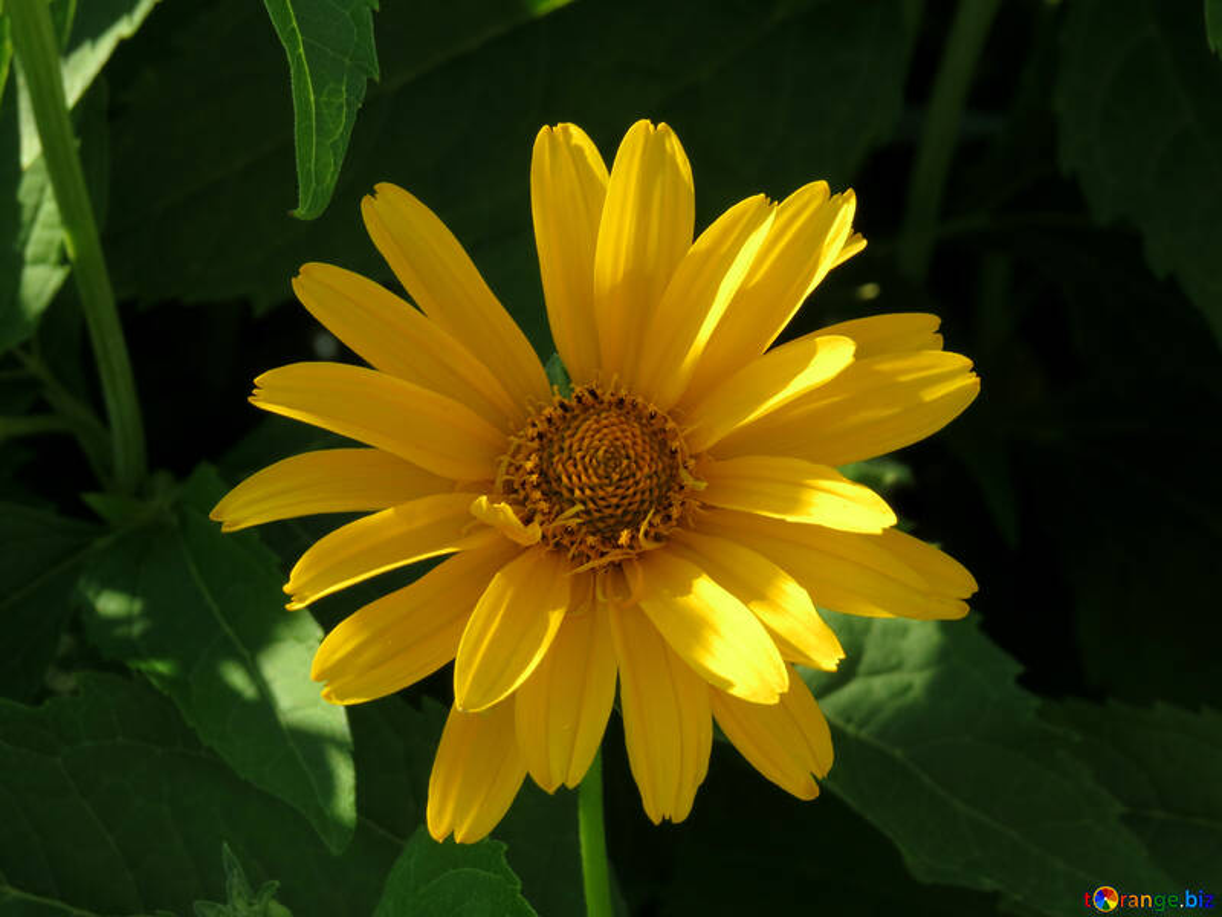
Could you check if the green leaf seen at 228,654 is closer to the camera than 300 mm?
yes
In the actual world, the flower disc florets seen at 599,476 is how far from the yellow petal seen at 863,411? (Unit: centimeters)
2.9 cm
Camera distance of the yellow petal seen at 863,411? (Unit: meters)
0.196 m
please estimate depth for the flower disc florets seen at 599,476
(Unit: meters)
0.211 m
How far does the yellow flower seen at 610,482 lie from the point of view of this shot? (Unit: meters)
0.211 m
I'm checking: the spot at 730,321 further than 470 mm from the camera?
no
